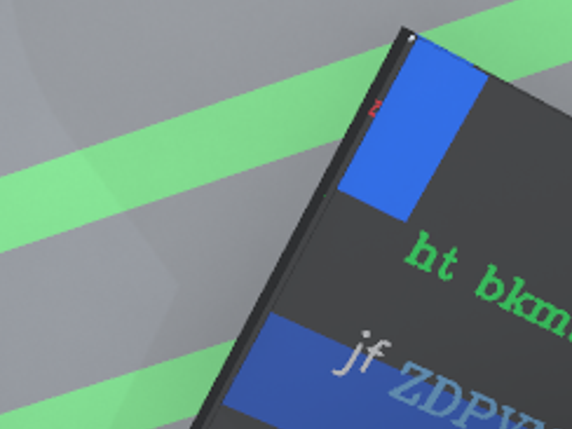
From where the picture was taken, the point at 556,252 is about 14.1 cm away.
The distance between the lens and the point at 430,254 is 14.1 cm.
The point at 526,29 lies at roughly 14.3 cm from the camera.
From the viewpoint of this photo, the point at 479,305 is 14.4 cm away.
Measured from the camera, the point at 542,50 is 14.4 cm away.
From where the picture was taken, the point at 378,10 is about 14.3 cm away.
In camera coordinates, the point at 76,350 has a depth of 16.3 cm.
